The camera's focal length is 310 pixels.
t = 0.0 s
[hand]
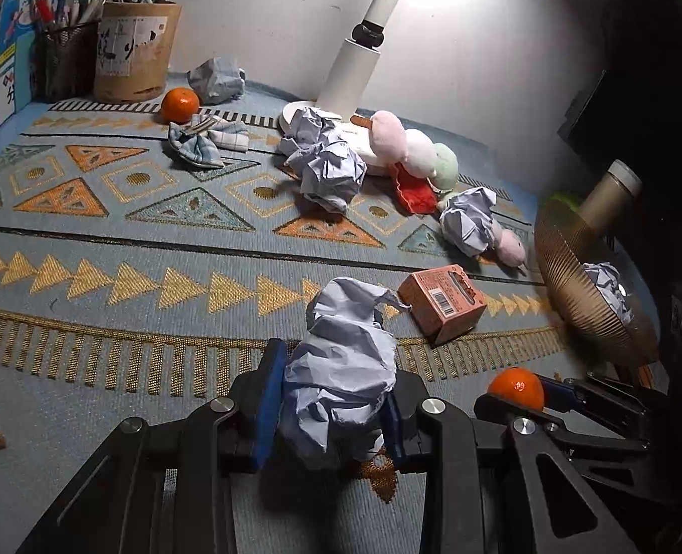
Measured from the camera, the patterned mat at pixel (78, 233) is 5.3 in away.
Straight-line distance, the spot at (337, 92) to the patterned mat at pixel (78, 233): 11.9 in.
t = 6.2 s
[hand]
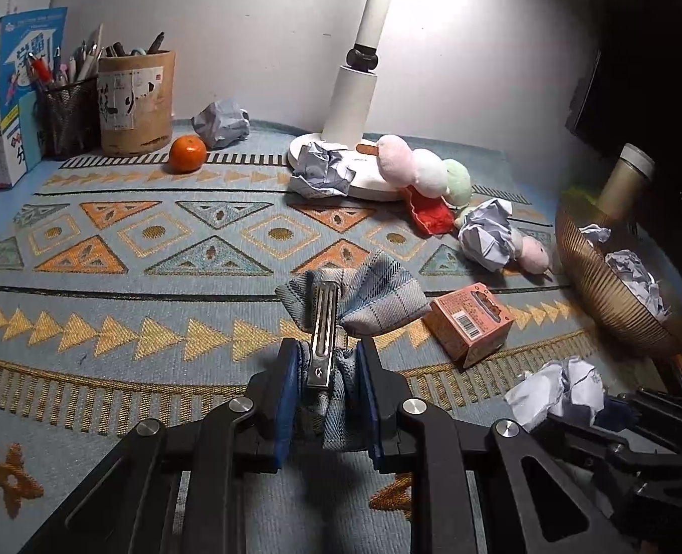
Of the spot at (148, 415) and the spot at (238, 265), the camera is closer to the spot at (148, 415).
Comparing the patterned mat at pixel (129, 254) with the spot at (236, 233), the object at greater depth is the spot at (236, 233).
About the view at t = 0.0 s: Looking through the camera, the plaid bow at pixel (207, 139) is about 8.7 in away.
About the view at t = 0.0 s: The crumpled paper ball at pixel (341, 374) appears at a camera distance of 3.7 in.
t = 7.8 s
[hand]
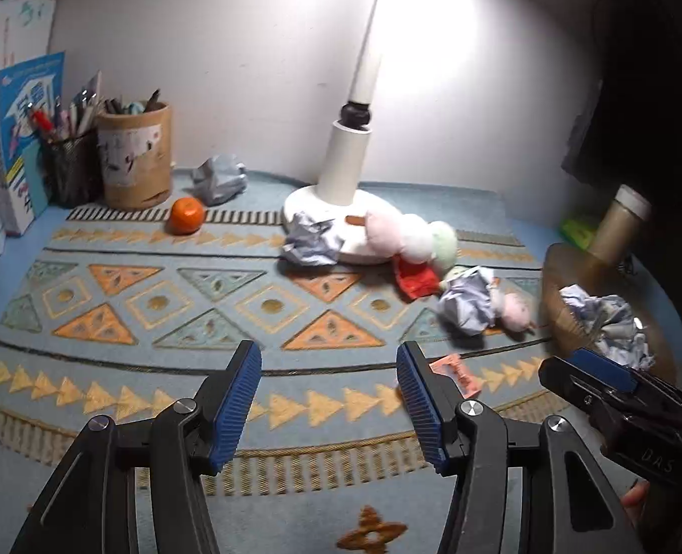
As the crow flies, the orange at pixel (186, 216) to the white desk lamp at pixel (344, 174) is 7.4 in.
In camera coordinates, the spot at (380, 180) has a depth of 18.1 in.
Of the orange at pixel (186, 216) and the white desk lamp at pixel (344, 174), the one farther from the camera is the white desk lamp.
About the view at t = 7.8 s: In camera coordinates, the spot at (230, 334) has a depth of 8.9 in.
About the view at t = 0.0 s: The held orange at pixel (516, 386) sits 5.8 in from the camera.
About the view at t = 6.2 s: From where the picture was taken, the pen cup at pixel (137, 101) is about 9.2 in away.
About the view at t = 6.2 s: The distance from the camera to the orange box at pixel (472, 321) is 7.2 in.
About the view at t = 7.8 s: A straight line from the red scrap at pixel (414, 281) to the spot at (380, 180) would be 8.6 in long.
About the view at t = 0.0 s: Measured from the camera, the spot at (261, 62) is 12.7 in away.
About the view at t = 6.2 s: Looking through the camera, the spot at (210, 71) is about 12.1 in away.
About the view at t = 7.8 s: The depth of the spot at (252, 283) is 10.7 in.
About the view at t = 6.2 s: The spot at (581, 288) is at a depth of 9.7 in.
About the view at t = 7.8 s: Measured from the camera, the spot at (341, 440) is 7.2 in away.
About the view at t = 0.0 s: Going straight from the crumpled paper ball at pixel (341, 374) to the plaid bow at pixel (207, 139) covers 8.8 in.
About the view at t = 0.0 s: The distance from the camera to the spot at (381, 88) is 15.2 in.
